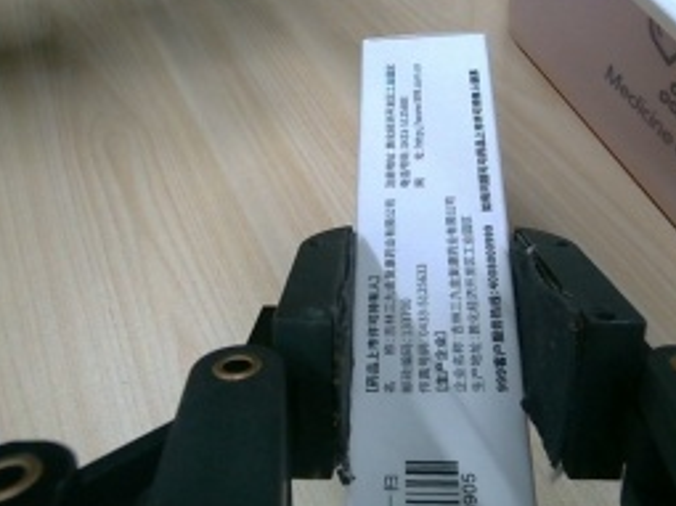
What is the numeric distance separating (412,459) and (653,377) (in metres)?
0.04

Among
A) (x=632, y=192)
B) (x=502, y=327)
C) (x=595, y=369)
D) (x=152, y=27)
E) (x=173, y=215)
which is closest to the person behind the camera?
(x=595, y=369)

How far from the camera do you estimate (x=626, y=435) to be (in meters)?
0.07

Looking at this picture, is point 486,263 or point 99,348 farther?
point 99,348

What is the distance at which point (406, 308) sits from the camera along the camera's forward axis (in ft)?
0.31

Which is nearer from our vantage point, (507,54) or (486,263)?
(486,263)

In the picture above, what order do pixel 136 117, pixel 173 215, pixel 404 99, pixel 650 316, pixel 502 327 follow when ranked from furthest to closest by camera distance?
pixel 136 117 > pixel 173 215 > pixel 650 316 > pixel 404 99 > pixel 502 327

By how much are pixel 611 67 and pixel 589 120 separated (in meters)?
0.03

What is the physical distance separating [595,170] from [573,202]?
0.056ft

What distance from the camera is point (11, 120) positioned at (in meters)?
0.27

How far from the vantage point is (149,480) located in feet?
0.23

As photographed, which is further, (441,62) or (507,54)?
(507,54)

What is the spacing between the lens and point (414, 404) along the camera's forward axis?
0.09m

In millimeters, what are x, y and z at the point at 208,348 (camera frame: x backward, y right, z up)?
(-201, -44, -33)

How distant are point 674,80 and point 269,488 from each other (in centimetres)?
16.3

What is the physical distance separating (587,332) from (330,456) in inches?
1.53

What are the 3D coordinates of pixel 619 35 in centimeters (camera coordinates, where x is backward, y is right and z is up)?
(-17.2, 8.8, 6.8)

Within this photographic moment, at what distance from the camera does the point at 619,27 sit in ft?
0.56

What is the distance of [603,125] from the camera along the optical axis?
204mm

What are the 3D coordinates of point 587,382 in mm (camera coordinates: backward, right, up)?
(-72, 32, -17)

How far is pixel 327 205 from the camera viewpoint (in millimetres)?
220

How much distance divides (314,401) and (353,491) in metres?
0.02

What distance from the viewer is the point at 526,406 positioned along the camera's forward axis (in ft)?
0.28
